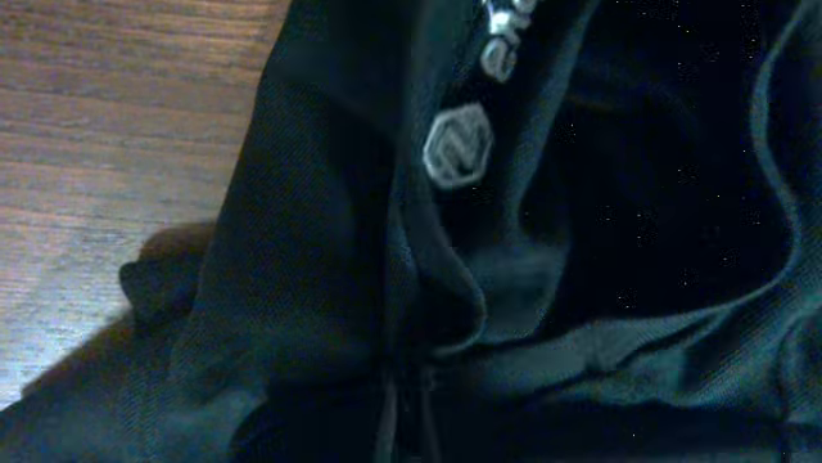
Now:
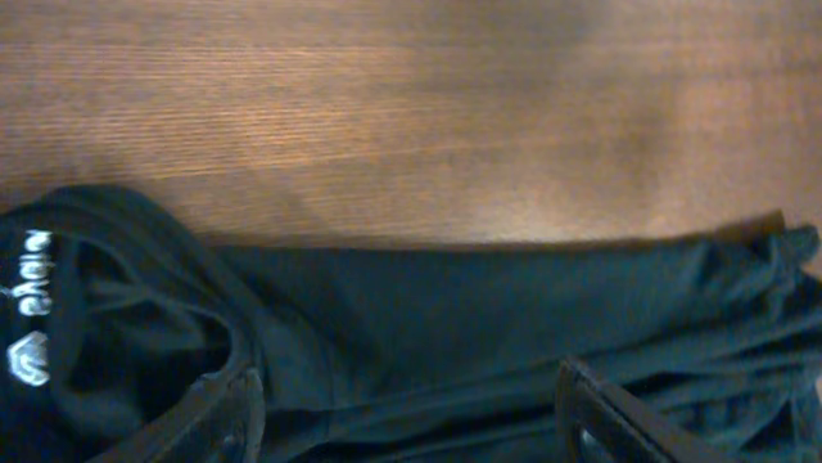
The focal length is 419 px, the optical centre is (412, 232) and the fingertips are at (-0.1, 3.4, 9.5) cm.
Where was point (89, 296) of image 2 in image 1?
[576, 72]
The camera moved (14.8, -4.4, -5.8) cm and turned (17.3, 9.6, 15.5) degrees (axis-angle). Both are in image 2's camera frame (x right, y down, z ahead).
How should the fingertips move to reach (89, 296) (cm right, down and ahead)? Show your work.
Match in image 1: (576, 72)
Lens distortion: small
With the camera's turn undone = (576, 72) rotated by (-17.3, -9.6, -15.5) degrees = (464, 184)
Disparity in x = 464 - 89 = 375 px
Pixels from centre = 464 - 412 = 52 px
Depth = (focal length × move right - pixels from centre × move ahead) / disparity = (419 × 14.8 - 52 × (-5.8)) / 375 = (6201.2 - (-301.6)) / 375 = 6502.8 / 375 = 17.3 cm
Right of the camera ≈ -13.5 cm
Down from the camera ≈ 2.7 cm
Offset = (right, down, depth) - fingertips = (-13.5, 2.7, 17.3) - (-0.1, 3.4, 9.5) = (-13.4, -0.7, 7.8) cm
If I closed now, would that point be between the fingertips? no
